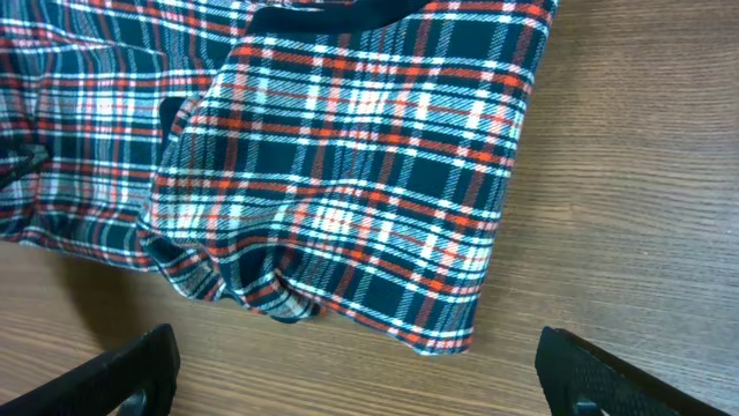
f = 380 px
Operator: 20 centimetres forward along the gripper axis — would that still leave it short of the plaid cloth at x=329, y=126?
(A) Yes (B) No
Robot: (B) No
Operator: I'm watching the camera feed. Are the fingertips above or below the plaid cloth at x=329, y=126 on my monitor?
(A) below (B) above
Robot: (A) below
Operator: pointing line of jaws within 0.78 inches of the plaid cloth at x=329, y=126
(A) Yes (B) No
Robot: (B) No
